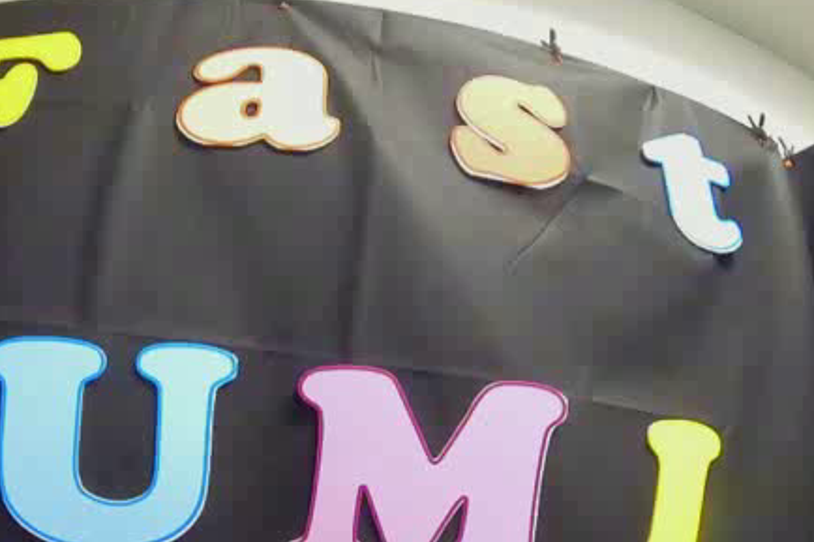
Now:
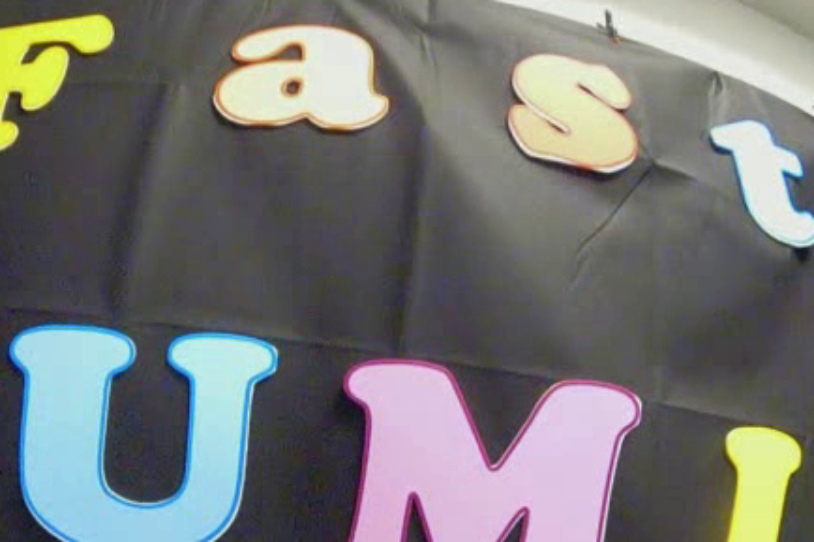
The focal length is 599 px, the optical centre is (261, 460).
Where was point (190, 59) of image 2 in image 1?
[154, 78]
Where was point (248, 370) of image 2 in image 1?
[210, 376]
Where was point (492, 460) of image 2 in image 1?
[433, 454]
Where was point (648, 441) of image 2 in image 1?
[574, 435]
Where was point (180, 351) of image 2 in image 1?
[148, 360]
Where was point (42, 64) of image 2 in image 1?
[11, 81]
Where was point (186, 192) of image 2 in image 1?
[151, 208]
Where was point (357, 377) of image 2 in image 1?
[310, 382]
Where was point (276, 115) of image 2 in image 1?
[236, 136]
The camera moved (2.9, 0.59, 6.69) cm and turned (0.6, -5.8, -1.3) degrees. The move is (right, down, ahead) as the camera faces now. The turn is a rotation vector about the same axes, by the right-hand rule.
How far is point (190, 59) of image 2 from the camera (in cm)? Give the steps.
Same point in image 1: (154, 78)
Lens distortion: too large to triangulate
Depth by eye ≈ 68.9 cm
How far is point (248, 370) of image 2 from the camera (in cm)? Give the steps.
Same point in image 1: (210, 376)
Lens distortion: too large to triangulate
Depth by eye ≈ 68.0 cm
